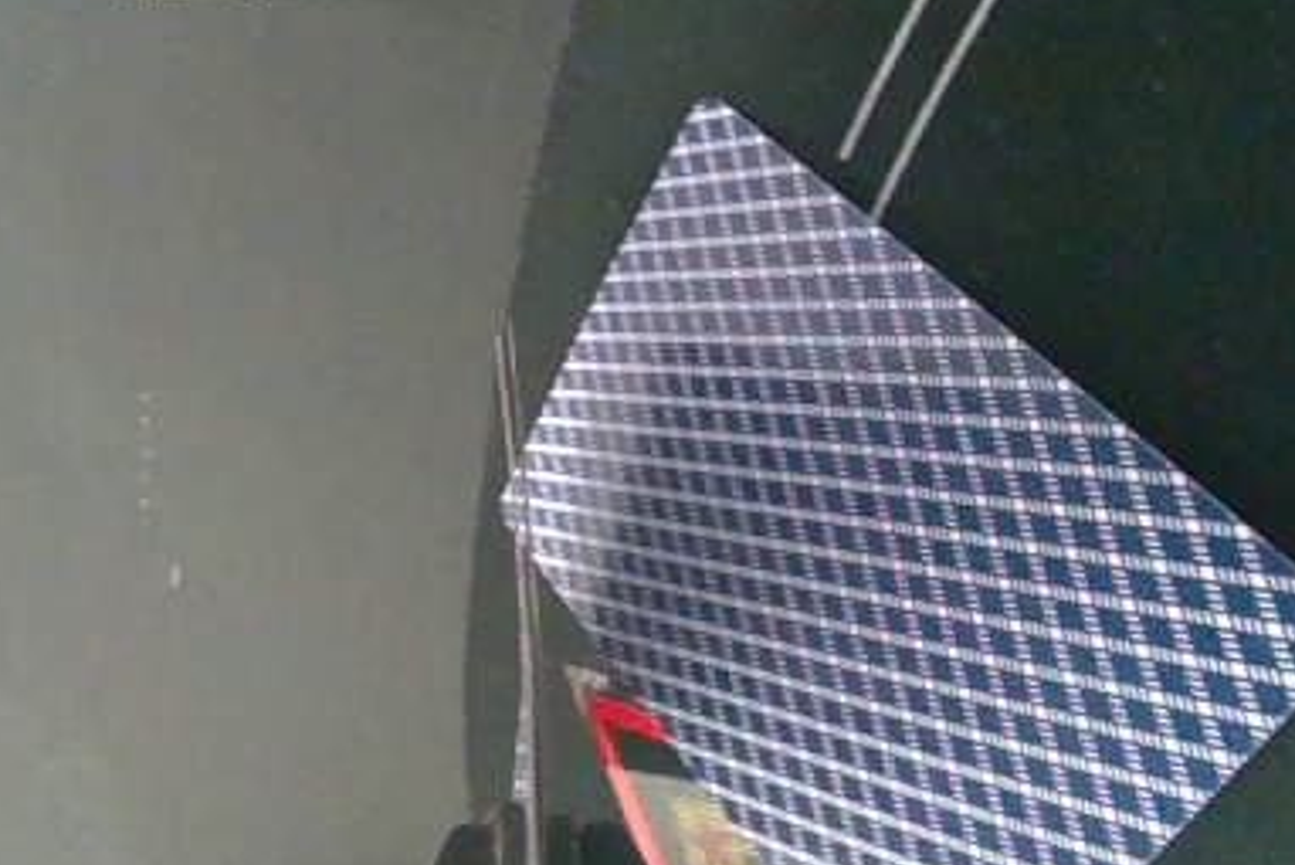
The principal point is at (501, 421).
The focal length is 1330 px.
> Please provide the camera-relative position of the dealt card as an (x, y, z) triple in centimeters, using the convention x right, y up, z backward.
(4.0, -1.9, -12.6)
